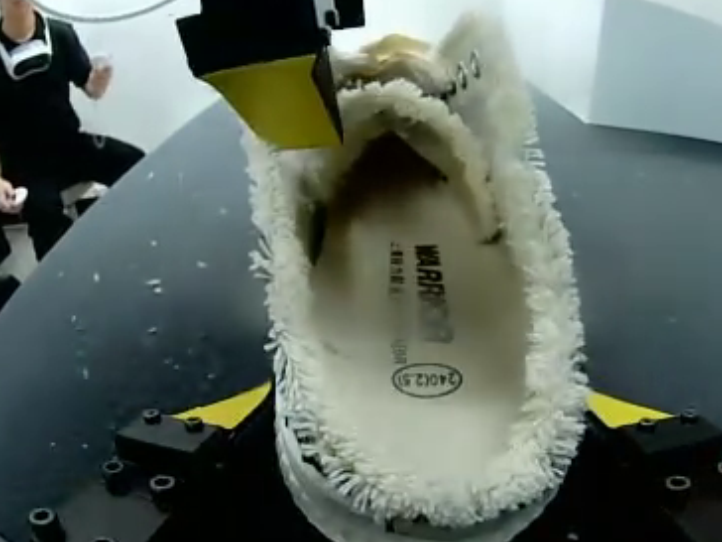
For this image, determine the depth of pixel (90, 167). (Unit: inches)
about 46 inches
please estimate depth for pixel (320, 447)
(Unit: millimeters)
about 79 millimeters
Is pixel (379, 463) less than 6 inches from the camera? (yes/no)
yes
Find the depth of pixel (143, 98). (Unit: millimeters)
about 1417 millimeters
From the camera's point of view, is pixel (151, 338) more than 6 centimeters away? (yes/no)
yes
